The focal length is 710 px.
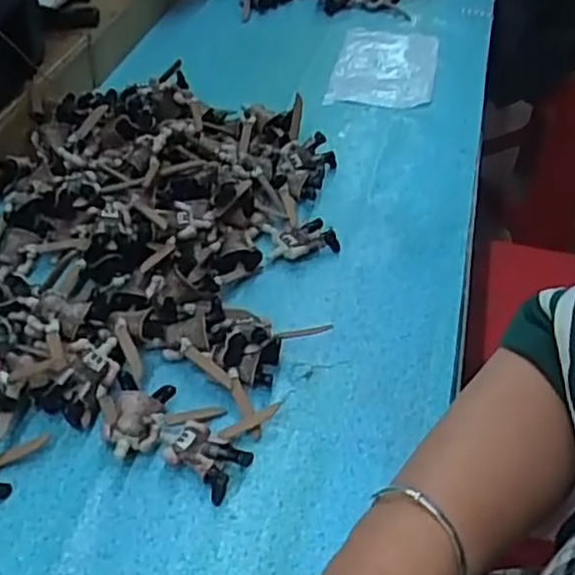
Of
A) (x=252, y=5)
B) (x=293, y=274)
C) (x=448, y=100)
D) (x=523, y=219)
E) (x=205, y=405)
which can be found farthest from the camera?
(x=523, y=219)

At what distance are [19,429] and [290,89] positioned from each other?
0.733 meters

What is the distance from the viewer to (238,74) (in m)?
1.021

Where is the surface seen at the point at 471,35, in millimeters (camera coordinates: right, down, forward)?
(253, -347, 979)

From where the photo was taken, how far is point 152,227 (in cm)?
57.2

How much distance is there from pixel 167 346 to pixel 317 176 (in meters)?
0.245

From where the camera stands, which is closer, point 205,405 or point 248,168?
point 205,405

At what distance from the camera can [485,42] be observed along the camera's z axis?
3.187ft

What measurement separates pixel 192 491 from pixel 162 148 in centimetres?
30.9

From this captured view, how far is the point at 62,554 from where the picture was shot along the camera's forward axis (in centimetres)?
40.7

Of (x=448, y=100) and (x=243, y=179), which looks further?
(x=448, y=100)

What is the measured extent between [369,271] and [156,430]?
0.235 m

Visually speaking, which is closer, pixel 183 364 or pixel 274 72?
pixel 183 364

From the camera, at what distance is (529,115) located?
1.937 m

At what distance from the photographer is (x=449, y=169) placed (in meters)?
0.715

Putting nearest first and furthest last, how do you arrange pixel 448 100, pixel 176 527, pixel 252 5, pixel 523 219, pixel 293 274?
pixel 176 527, pixel 293 274, pixel 448 100, pixel 252 5, pixel 523 219

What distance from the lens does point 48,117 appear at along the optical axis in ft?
2.288

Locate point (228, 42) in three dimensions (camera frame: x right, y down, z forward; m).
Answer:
(-0.083, -0.344, 1.004)

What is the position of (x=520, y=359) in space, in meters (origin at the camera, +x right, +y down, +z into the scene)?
(0.142, 0.044, 0.429)

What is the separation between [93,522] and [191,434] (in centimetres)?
7.7

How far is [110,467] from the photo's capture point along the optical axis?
1.475 ft

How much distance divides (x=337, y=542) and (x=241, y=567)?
59 mm

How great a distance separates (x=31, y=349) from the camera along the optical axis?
1.605ft
